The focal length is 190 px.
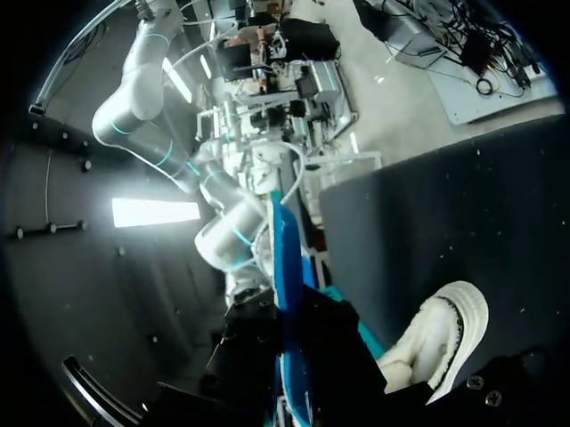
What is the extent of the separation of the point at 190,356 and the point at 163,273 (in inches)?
76.15

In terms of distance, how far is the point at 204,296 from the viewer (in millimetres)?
4130

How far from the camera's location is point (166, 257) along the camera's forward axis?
10.059ft

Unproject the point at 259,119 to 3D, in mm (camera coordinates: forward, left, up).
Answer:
(3171, 568, 1864)

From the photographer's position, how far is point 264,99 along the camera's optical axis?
66.91 inches

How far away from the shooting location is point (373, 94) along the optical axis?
3.622 ft

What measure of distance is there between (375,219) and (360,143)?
1.504 meters

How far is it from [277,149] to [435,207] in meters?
4.642

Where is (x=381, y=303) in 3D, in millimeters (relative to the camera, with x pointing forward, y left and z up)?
(314, -182, -169)

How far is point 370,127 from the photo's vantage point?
131.1cm

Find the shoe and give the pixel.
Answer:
(441, 342)

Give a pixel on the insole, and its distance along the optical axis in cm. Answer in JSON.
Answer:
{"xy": [285, 294], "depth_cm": 8.7}

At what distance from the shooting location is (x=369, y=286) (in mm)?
368

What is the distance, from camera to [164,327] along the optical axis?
2448 millimetres

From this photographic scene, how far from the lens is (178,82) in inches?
112.56

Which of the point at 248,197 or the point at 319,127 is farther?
the point at 319,127

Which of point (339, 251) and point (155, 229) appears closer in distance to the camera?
point (339, 251)

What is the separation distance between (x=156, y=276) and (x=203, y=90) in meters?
4.946

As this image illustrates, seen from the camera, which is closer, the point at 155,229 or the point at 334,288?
the point at 334,288
